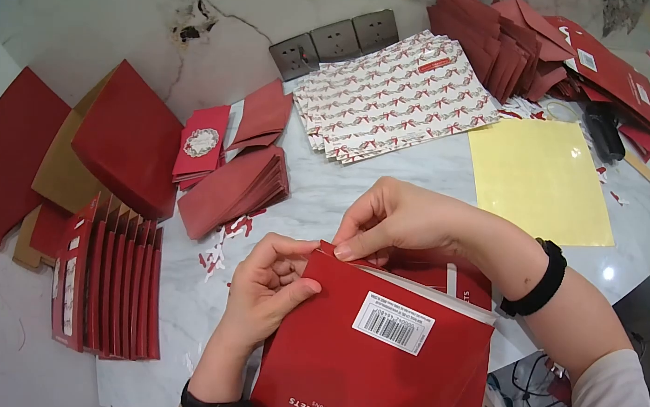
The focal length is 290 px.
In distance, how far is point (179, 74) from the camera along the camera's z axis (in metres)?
0.508

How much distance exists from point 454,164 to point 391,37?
1.097 feet

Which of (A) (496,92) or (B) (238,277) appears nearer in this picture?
(B) (238,277)

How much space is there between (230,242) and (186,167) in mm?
182

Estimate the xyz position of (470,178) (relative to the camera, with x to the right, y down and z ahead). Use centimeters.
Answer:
(19.1, -3.6, 34.3)

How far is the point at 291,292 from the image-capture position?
0.788 feet

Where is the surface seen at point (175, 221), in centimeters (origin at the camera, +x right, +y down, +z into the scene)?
(-26.8, 2.8, 46.5)

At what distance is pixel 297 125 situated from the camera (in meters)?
0.482

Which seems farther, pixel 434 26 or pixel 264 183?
pixel 434 26

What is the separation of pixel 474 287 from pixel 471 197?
0.115 meters

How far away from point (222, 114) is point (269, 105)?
3.85 inches

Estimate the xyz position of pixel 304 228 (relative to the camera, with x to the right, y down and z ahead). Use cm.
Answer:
(-2.7, 3.3, 37.7)

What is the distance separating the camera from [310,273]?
10.19 inches

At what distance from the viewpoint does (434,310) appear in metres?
0.240

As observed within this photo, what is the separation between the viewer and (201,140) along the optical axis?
1.637 feet

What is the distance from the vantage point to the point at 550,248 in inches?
7.77

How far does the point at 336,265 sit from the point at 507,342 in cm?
20.4

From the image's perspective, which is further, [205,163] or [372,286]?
[205,163]

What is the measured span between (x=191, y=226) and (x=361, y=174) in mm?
262

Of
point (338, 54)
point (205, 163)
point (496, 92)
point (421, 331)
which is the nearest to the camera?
point (421, 331)

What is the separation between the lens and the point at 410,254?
312mm

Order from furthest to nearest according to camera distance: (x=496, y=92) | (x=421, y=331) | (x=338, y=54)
(x=338, y=54) → (x=496, y=92) → (x=421, y=331)

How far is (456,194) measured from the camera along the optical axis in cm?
33.8
